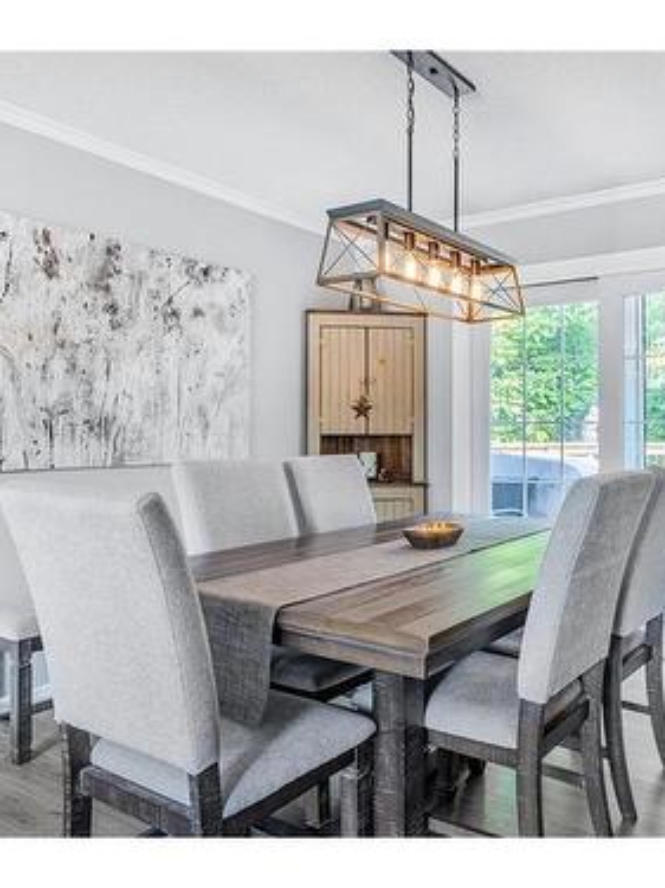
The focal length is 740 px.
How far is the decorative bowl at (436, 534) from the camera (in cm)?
240.4
